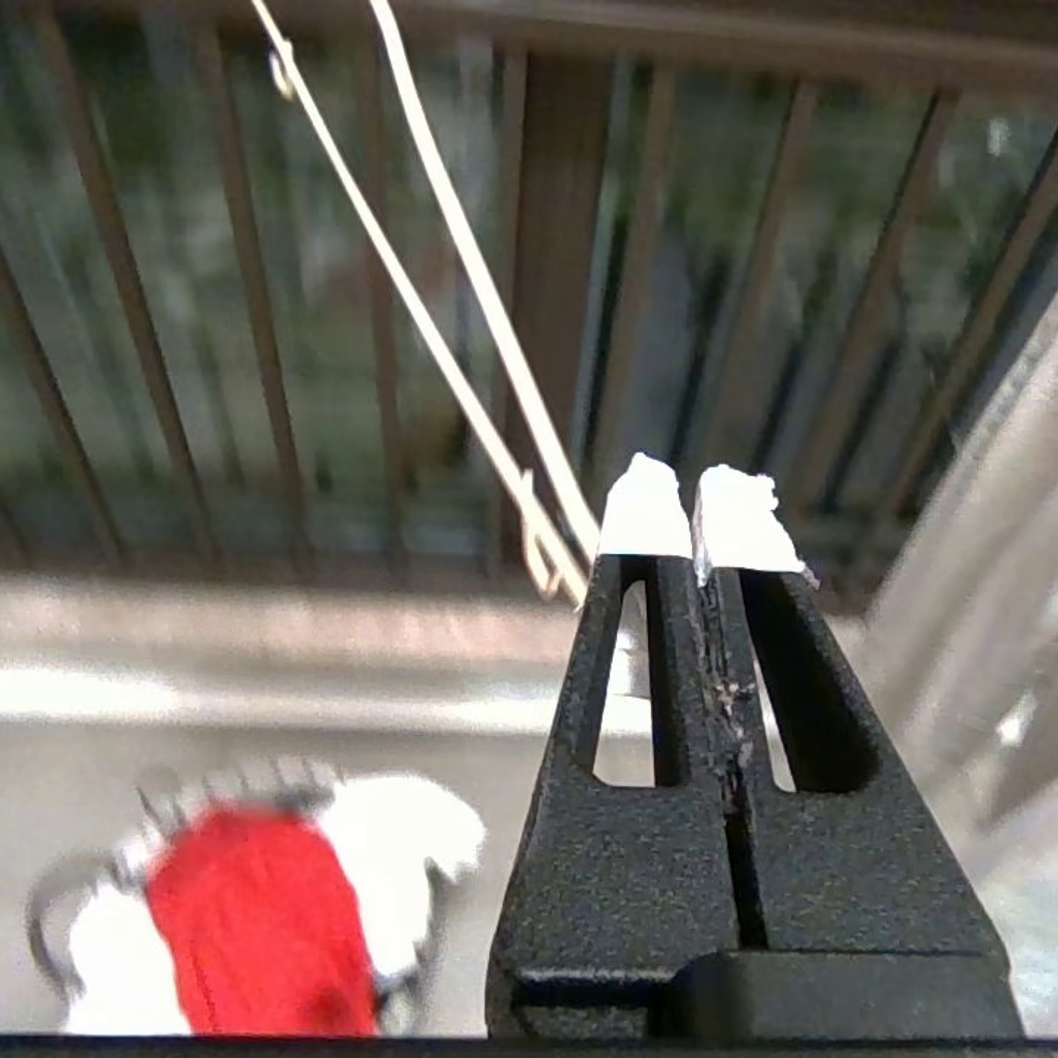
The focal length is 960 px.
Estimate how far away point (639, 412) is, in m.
1.178
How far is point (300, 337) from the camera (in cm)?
108.7
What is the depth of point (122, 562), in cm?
136.8
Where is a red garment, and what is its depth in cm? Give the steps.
Location: (252, 891)
Opposite edges: (169, 947), (360, 909)
Span in pixels = sqrt((360 - 169)^2 + (947 - 909)^2) = 195 px
True span ≈ 19.5 cm
Depth = focal length * true span / span in pixels = 960 * 19.5 / 195 = 96.0 cm
